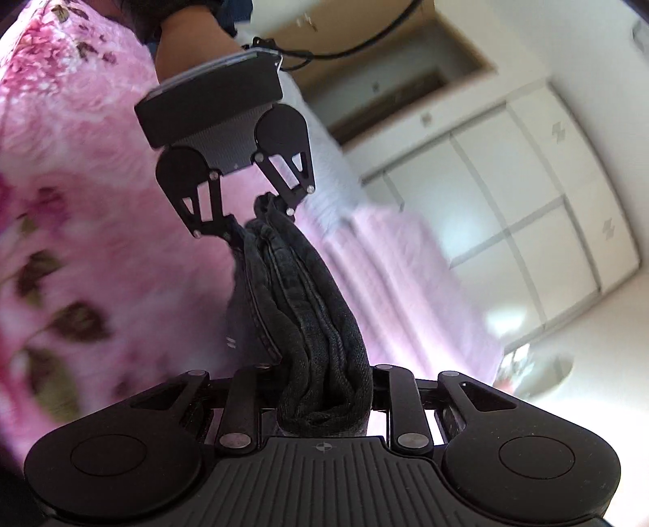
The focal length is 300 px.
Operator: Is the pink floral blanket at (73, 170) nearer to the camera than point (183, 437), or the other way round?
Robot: Point (183, 437) is closest.
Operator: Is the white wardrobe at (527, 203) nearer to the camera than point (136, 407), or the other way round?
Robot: Point (136, 407) is closest.
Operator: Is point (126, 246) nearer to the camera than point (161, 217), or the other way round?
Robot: Point (126, 246) is closest.
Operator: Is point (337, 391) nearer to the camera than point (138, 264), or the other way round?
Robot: Point (337, 391) is closest.
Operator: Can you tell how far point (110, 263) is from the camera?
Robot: 9.5in from the camera.
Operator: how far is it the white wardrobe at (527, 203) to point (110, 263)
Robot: Around 96.7in.
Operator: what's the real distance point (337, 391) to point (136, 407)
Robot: Just about 2.5in.
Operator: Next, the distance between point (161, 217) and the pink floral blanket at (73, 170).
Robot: About 5.0in apart.
